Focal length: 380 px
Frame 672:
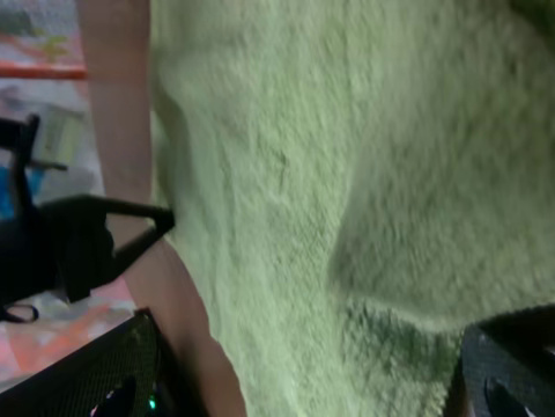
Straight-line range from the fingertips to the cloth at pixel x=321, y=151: 65 millimeters.
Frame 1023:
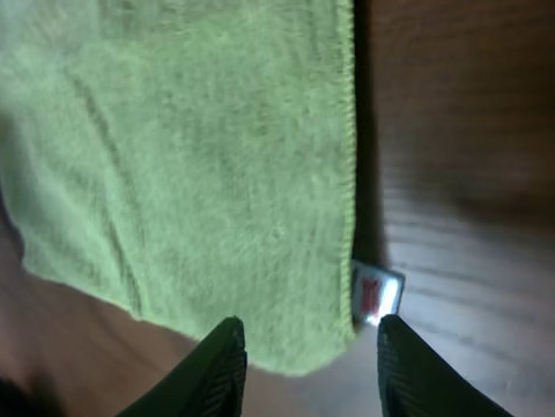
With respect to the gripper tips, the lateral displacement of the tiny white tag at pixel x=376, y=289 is 26 millimeters right.
